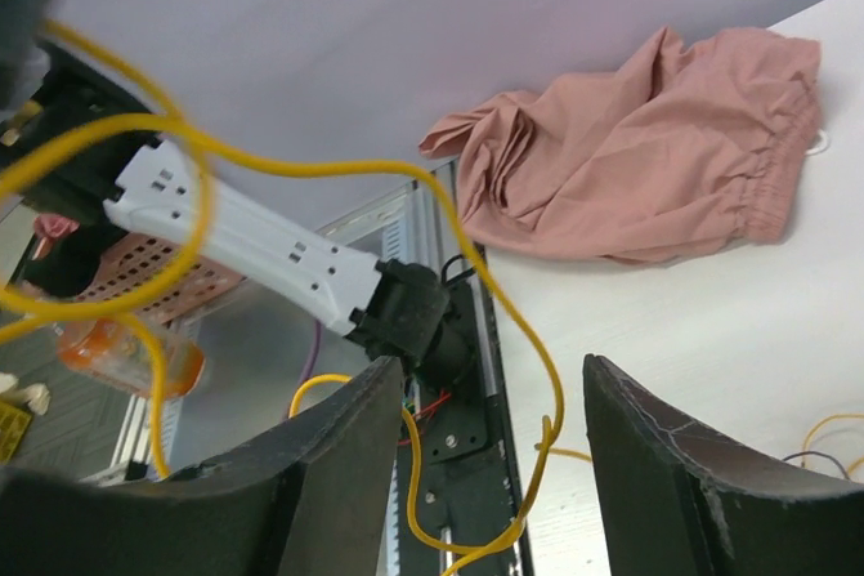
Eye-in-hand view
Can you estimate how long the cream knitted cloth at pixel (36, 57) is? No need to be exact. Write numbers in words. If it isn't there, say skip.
skip
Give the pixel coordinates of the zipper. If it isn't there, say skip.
skip
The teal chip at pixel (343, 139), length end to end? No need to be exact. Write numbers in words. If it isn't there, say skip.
skip
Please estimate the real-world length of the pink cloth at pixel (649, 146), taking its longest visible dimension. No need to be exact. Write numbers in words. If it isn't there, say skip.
forty-two centimetres
